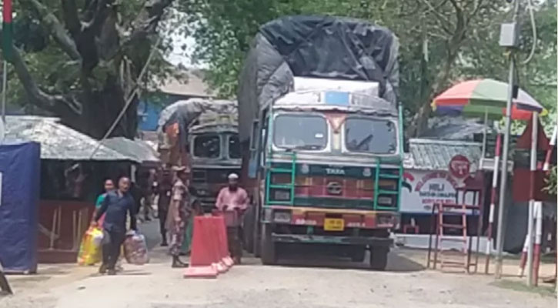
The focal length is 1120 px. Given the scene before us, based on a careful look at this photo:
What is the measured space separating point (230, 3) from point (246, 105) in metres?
5.75

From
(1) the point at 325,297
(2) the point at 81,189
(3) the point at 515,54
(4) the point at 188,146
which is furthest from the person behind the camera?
(4) the point at 188,146

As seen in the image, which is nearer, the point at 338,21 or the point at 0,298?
the point at 0,298

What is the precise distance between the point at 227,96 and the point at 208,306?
31.7 m

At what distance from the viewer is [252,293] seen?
14.8 meters

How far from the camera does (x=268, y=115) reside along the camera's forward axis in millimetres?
19250

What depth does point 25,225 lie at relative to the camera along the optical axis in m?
18.6

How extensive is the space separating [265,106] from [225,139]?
38.7ft

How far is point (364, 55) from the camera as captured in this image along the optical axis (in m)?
20.8

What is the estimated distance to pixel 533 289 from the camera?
16828 millimetres

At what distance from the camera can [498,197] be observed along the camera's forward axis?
2281 centimetres

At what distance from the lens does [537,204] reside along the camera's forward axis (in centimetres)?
1781

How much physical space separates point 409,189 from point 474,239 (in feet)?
6.84

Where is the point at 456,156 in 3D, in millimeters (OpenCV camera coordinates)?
(4172, 63, 26188)

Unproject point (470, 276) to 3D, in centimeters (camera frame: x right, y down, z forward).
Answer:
(329, 211, 1914)

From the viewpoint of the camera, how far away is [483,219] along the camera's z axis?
2659cm

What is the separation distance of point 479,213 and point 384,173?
4.13 metres

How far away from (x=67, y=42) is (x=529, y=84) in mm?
19383

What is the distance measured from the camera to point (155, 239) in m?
28.2

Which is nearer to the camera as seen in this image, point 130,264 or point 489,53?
point 130,264

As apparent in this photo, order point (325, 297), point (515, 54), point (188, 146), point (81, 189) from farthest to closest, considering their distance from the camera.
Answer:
point (188, 146)
point (81, 189)
point (515, 54)
point (325, 297)

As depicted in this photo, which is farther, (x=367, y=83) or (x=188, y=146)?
(x=188, y=146)

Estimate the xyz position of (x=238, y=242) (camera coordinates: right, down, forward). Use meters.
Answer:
(-0.72, 1.56, 19.72)
